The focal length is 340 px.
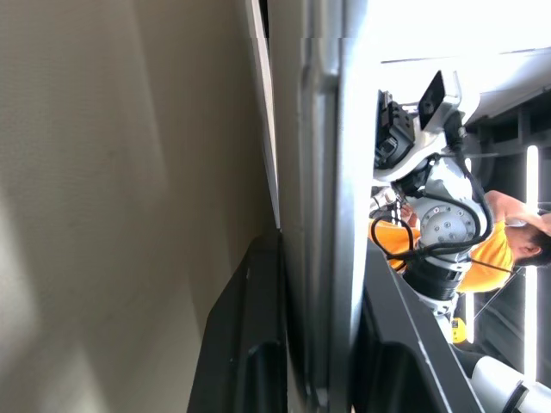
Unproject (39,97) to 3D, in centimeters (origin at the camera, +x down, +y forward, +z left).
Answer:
(-2.1, 6.6, 4.7)

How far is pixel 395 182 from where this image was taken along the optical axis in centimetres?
34.6

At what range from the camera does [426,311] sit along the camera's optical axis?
0.210 ft

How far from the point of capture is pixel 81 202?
2.90 inches

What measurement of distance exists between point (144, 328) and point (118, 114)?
0.177 feet

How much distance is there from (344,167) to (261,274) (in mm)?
30

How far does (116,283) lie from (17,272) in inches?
0.83

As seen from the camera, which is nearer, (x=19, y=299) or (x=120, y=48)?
(x=19, y=299)

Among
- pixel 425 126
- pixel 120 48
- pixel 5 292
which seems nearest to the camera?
pixel 5 292

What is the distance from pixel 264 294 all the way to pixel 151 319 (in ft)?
0.129

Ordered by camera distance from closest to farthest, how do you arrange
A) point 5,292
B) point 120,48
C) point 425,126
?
1. point 5,292
2. point 120,48
3. point 425,126

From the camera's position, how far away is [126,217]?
83mm

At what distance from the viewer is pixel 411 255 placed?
381 millimetres

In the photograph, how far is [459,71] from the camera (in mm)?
269

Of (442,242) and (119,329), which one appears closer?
(119,329)

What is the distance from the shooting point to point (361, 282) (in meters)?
0.059

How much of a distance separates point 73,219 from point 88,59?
0.037m

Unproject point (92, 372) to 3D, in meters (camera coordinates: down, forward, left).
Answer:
(0.037, 0.074, 0.041)

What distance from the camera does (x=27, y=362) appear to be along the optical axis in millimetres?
63

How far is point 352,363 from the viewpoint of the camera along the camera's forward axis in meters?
0.063

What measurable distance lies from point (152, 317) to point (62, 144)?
4.7 cm

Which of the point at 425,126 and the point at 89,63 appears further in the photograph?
the point at 425,126

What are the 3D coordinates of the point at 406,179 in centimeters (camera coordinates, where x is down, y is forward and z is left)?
(-2.6, 33.4, -12.9)
